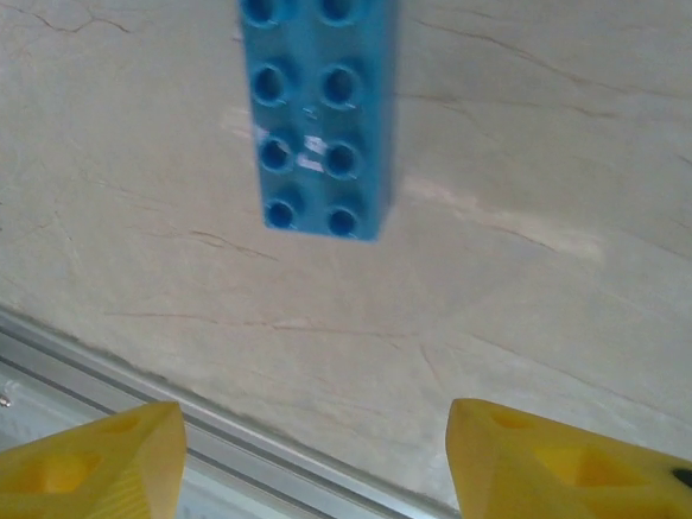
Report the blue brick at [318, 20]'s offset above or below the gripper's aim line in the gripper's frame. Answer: up 72mm
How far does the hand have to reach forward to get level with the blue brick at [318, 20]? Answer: 36mm
